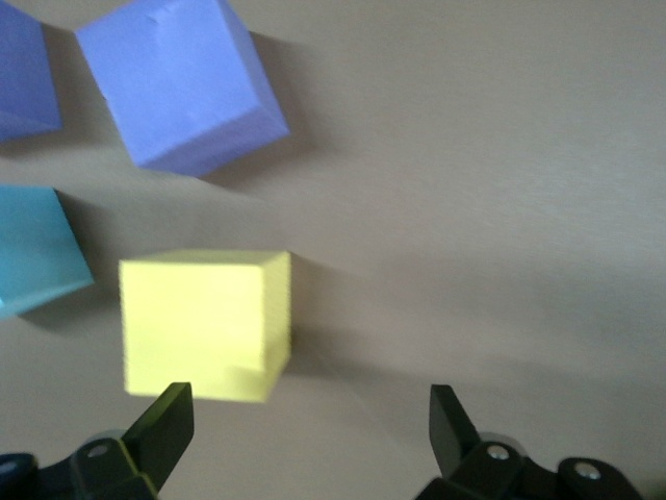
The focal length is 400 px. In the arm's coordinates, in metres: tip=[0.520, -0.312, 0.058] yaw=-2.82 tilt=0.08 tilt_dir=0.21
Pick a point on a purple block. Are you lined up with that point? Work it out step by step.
Purple block: pixel (28, 101)
Spot straight below the gripper: (328, 354)
Offset right in the picture ≈ -0.152 m
Offset up in the picture ≈ 0.142 m
Picture right, in the arm's axes = (cos(yaw), sin(yaw)) = (cos(-2.82), sin(-2.82)) = (-0.949, -0.316)
Picture up, in the arm's axes = (-sin(yaw), cos(yaw)) = (0.316, -0.949)
Move = offset right · picture right + offset up · picture up = -0.152 · (-0.949, -0.316) + 0.142 · (0.316, -0.949) = (0.189, -0.087) m
Target = tip + move = (0.520, -0.312) + (0.189, -0.087) = (0.709, -0.399) m
Distance to move = √(0.189² + (-0.087)²) = 0.208 m
Lined up (within 0.02 m)? 0.208 ≥ 0.02, so no
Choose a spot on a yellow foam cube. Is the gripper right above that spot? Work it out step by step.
Yellow foam cube: pixel (206, 318)
Spot straight below the gripper: (328, 354)
Offset right in the picture ≈ -0.044 m
Offset up in the picture ≈ 0.037 m
Picture right, in the arm's axes = (cos(yaw), sin(yaw)) = (cos(-2.82), sin(-2.82)) = (-0.949, -0.316)
Picture up, in the arm's axes = (-sin(yaw), cos(yaw)) = (0.316, -0.949)
Move = offset right · picture right + offset up · picture up = -0.044 · (-0.949, -0.316) + 0.037 · (0.316, -0.949) = (0.053, -0.021) m
Target = tip + move = (0.520, -0.312) + (0.053, -0.021) = (0.573, -0.333) m
Distance to move = √(0.053² + (-0.021)²) = 0.057 m
Lined up (within 0.02 m)? 0.057 ≥ 0.02, so no
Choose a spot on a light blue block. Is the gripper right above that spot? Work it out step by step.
Light blue block: pixel (177, 67)
Spot straight below the gripper: (328, 354)
Offset right in the picture ≈ -0.051 m
Offset up in the picture ≈ 0.139 m
Picture right, in the arm's axes = (cos(yaw), sin(yaw)) = (cos(-2.82), sin(-2.82)) = (-0.949, -0.316)
Picture up, in the arm's axes = (-sin(yaw), cos(yaw)) = (0.316, -0.949)
Move = offset right · picture right + offset up · picture up = -0.051 · (-0.949, -0.316) + 0.139 · (0.316, -0.949) = (0.092, -0.116) m
Target = tip + move = (0.520, -0.312) + (0.092, -0.116) = (0.612, -0.428) m
Distance to move = √(0.092² + (-0.116)²) = 0.148 m
Lined up (within 0.02 m)? 0.148 ≥ 0.02, so no
